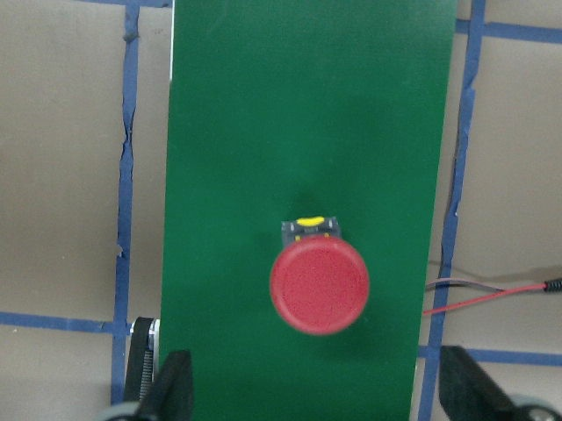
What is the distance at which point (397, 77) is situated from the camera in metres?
0.216

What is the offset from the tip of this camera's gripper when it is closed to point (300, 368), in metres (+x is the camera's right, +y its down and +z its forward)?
(-0.002, 0.032, 0.073)

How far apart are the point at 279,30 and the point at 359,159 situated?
3.14 inches

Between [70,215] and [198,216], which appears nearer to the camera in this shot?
[198,216]

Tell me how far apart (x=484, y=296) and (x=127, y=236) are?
0.267 metres

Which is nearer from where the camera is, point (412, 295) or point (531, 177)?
point (412, 295)

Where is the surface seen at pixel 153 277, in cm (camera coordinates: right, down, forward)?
(-9.8, 5.2, 30.1)

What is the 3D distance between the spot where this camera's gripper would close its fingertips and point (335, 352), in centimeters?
7.8

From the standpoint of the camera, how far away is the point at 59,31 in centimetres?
28.1

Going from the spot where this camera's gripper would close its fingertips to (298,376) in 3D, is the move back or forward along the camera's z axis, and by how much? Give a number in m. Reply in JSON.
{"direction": "forward", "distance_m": 0.074}

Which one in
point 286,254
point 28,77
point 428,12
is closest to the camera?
point 286,254

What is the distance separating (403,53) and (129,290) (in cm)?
24.5

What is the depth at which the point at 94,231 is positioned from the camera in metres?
0.297

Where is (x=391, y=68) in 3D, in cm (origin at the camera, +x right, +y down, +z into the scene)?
(5.6, -7.4, 21.5)

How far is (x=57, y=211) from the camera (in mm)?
296

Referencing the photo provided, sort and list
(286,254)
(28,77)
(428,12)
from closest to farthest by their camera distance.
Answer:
(286,254) < (428,12) < (28,77)

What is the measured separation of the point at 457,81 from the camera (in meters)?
0.285

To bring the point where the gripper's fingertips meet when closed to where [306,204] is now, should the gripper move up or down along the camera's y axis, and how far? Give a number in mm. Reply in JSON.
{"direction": "up", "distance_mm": 62}

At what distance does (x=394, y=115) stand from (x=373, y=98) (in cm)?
1.4

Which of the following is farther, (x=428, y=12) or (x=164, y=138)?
(x=164, y=138)

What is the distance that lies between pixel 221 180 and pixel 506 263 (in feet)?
0.719

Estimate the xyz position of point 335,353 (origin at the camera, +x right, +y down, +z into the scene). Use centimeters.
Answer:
(2.8, 8.3, 23.2)

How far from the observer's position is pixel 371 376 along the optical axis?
23.3 cm

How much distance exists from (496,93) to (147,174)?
25.4 centimetres

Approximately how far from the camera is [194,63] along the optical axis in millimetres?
213

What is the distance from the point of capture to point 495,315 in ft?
0.994

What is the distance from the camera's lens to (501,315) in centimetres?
30.3
